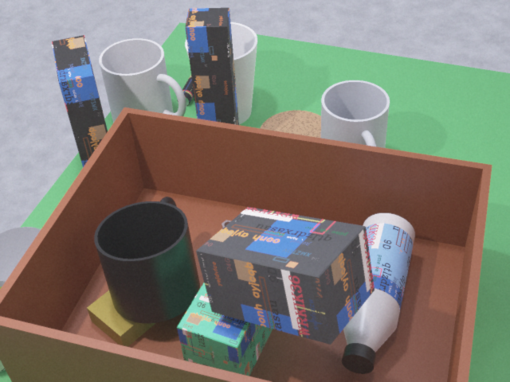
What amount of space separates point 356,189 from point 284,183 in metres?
0.081

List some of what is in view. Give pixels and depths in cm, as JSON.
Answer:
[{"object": "mug", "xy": [152, 276], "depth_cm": 68.0}]

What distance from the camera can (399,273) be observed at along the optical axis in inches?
28.67

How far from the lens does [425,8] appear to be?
2891mm

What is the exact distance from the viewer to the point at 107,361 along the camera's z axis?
60.8cm

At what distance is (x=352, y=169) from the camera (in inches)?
30.65

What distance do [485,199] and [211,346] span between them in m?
0.292

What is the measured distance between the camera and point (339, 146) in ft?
2.501

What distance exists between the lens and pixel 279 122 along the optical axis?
3.204 ft

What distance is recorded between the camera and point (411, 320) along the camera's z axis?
74.3 centimetres

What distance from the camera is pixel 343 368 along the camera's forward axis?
27.87 inches

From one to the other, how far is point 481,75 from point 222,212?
1.441 feet

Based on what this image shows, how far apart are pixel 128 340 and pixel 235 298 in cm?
16.3

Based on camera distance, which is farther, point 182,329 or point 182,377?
point 182,329

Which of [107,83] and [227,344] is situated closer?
[227,344]

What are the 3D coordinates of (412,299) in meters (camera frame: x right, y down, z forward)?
(0.163, 0.113, 0.762)

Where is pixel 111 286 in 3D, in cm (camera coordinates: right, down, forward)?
(-13.8, 9.1, 70.6)

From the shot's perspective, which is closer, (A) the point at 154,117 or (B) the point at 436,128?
(A) the point at 154,117
